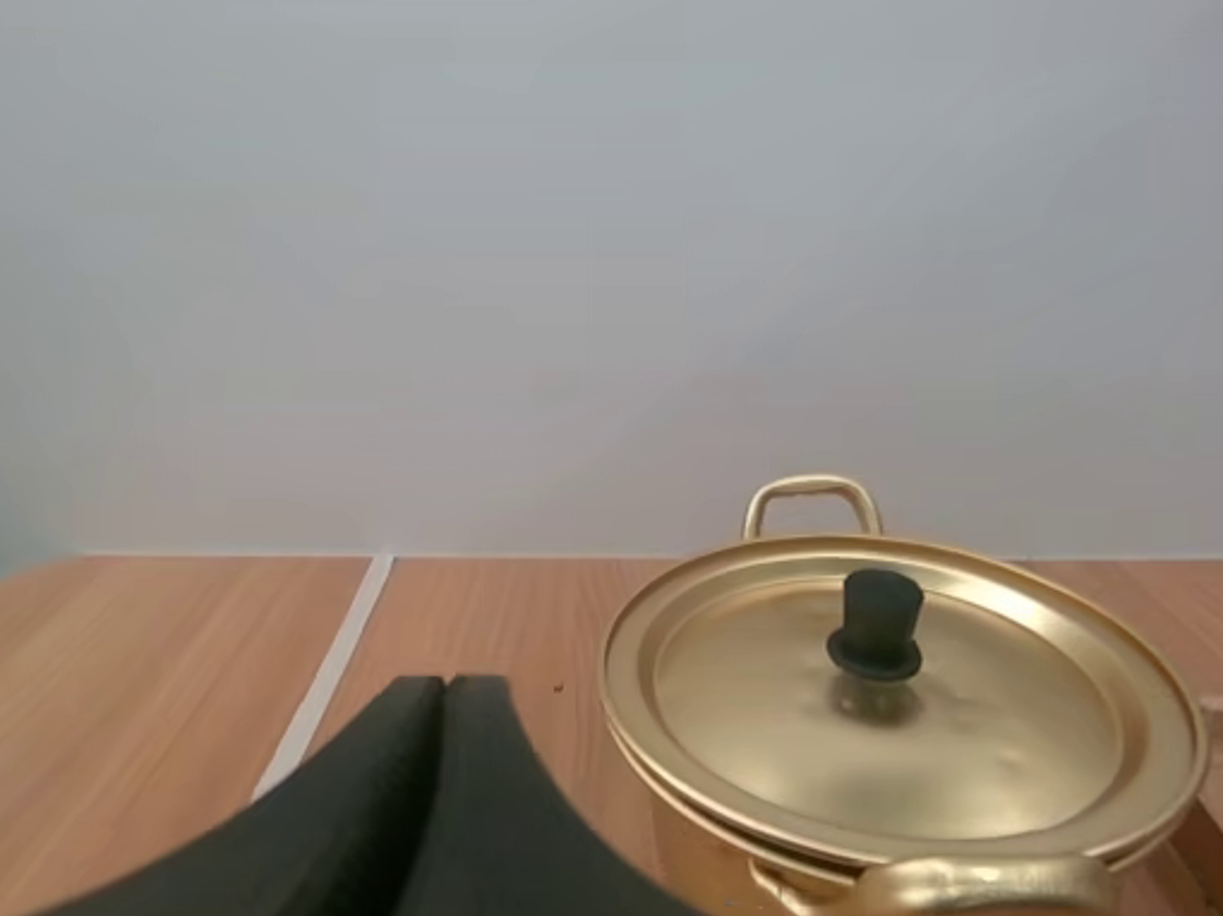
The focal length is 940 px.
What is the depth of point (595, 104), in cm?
41.7
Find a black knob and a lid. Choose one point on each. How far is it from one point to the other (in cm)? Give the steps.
Black knob: pixel (871, 646), depth ≈ 27.4 cm
Lid: pixel (864, 698), depth ≈ 26.6 cm
Difference in the image plane ≈ 1.4 cm
Depth difference = 27.4 − 26.6 = 0.8 cm
Distance = √(difference in the image plane² + depth difference²) = √(1.4² + 0.8²) = 1.6 cm
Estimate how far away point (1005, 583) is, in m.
0.33
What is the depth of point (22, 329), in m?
0.48
